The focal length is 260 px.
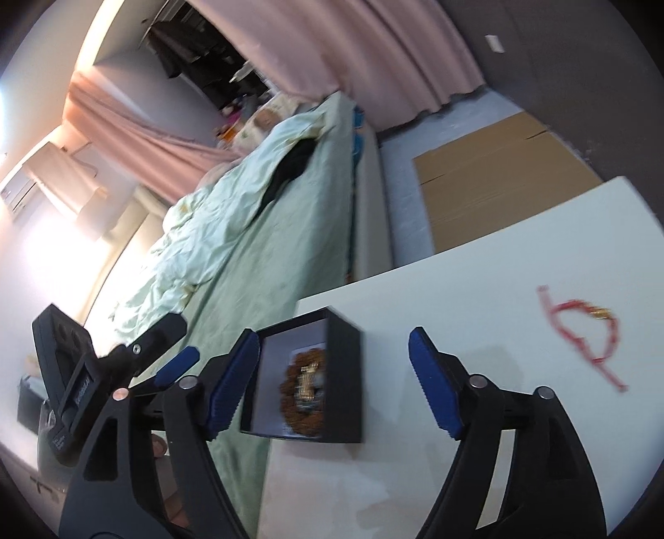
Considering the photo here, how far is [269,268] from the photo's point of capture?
48.9 centimetres

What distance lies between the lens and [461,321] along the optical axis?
196mm

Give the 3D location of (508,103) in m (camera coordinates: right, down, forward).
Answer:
(0.957, -0.882, 0.920)

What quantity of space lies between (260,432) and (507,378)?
0.758 feet

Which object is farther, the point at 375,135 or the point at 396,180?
the point at 375,135

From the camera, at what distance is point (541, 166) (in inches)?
25.61

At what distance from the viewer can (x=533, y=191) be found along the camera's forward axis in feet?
2.104

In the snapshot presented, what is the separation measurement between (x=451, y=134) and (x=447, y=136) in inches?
1.01

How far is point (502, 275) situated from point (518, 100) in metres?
1.283

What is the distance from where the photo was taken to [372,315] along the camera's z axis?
0.868 feet

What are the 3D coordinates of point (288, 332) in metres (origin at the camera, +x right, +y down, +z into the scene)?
(-0.048, 0.073, 0.267)

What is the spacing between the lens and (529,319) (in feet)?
0.503

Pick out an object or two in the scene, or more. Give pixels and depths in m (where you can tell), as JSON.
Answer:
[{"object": "red cord bracelet", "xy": [581, 332]}, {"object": "white table", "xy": [477, 290], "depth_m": 0.200}]

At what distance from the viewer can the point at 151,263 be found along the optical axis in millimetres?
1156

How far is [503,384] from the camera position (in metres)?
0.142

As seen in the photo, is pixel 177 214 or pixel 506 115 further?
pixel 177 214

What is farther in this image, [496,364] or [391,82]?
[391,82]

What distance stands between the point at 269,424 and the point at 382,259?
561 millimetres
